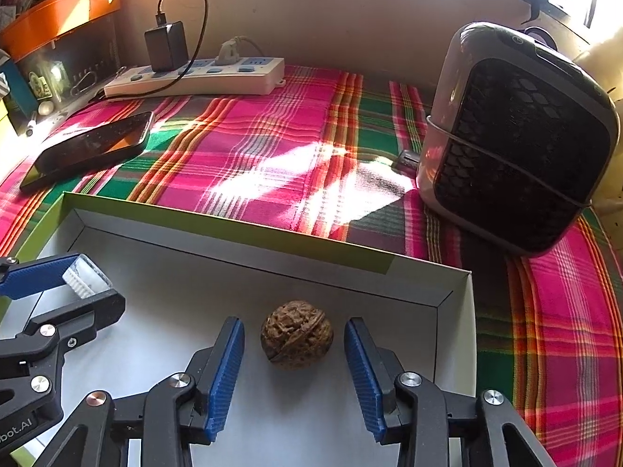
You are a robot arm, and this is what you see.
What's the brown walnut at (296, 340)'s width, in cm?
2.9cm
How distant is the small heater at (514, 135) from the brown walnut at (296, 340), in cm?
14.7cm
